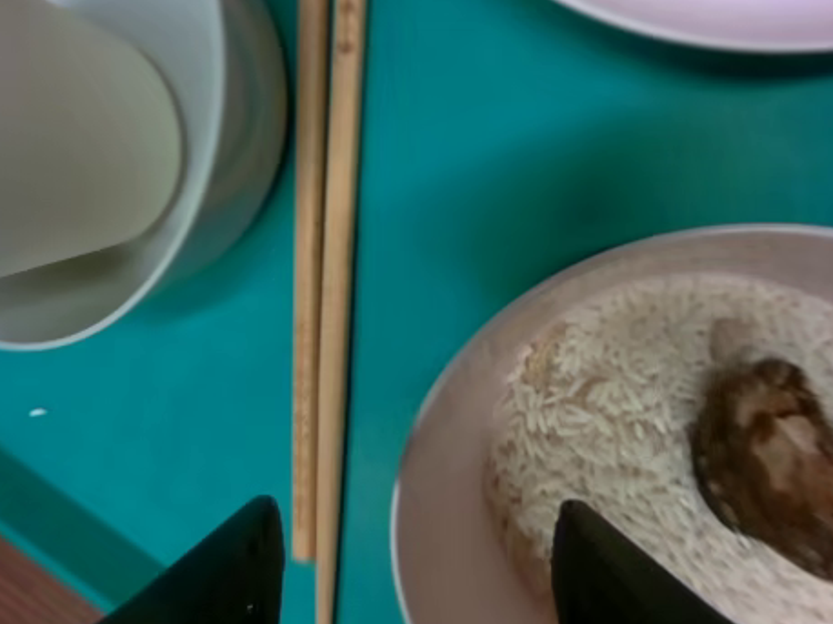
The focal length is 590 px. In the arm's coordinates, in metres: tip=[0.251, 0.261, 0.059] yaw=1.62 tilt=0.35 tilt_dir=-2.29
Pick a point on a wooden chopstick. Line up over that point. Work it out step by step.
Wooden chopstick: at (330, 368)
Going straight down, the gripper lands at: (472, 414)
Error right in the picture ≈ -0.040 m
Error up in the picture ≈ 0.008 m
Picture right, in the arm's axes = (cos(yaw), sin(yaw)) = (cos(1.62), sin(1.62)) = (-0.049, 0.999)
Picture up, in the arm's axes = (-sin(yaw), cos(yaw)) = (-0.999, -0.049)
Move = error right × picture right + error up × picture up = -0.040 × (-0.049, 0.999) + 0.008 × (-0.999, -0.049) = (-0.006, -0.040) m
New position = tip + move = (0.251, 0.261) + (-0.006, -0.040) = (0.245, 0.221) m
Distance to move = √((-0.006)² + (-0.040)²) = 0.040 m
Lined up to begin with (within 0.02 m)? 0.040 ≥ 0.02, so no
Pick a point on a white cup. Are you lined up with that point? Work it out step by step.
White cup: at (10, 131)
Going straight down, the gripper lands at: (472, 414)
Error right in the picture ≈ -0.068 m
Error up in the picture ≈ 0.062 m
Picture right, in the arm's axes = (cos(yaw), sin(yaw)) = (cos(1.62), sin(1.62)) = (-0.049, 0.999)
Picture up, in the arm's axes = (-sin(yaw), cos(yaw)) = (-0.999, -0.049)
Move = error right × picture right + error up × picture up = -0.068 × (-0.049, 0.999) + 0.062 × (-0.999, -0.049) = (-0.059, -0.071) m
New position = tip + move = (0.251, 0.261) + (-0.059, -0.071) = (0.192, 0.190) m
Distance to move = √((-0.059)² + (-0.071)²) = 0.092 m
Lined up (within 0.02 m)? 0.092 ≥ 0.02, so no
